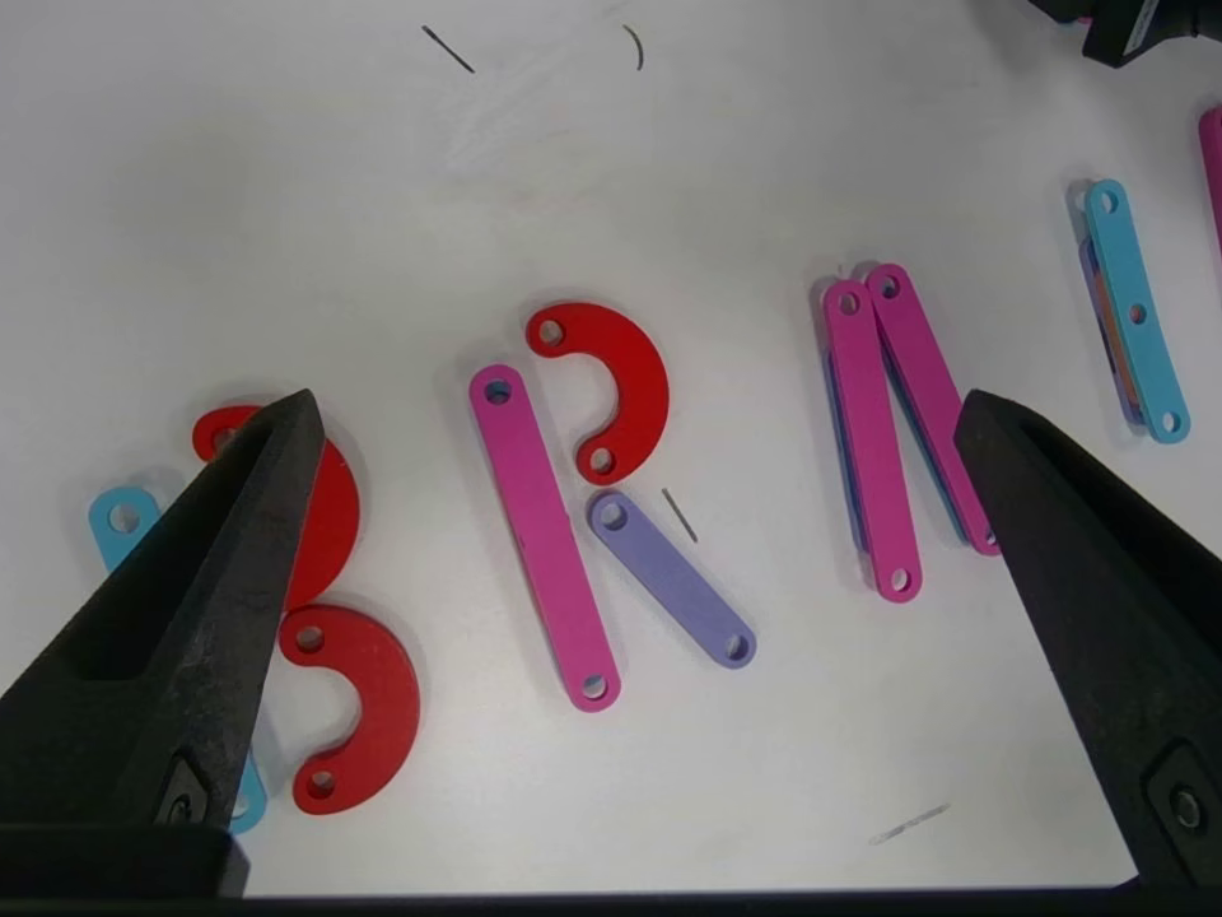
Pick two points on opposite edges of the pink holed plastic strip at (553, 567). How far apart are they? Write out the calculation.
Physical span ≈ 13.2 cm
Endpoints: (488, 367), (600, 709)
Span in the image = √((600 − 488)² + (709 − 367)²) = 360 px
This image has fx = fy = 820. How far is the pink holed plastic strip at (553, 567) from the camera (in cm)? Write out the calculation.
Distance = focal length × physical span / span in the image = 820 × 13.2 / 360 = 30.1 cm
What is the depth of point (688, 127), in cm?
31.8
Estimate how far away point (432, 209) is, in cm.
29.5
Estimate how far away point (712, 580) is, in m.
0.32
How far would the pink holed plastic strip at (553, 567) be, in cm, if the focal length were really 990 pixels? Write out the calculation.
Distance = focal length × physical span / span in the image = 990 × 13.2 / 360 = 36.3 cm
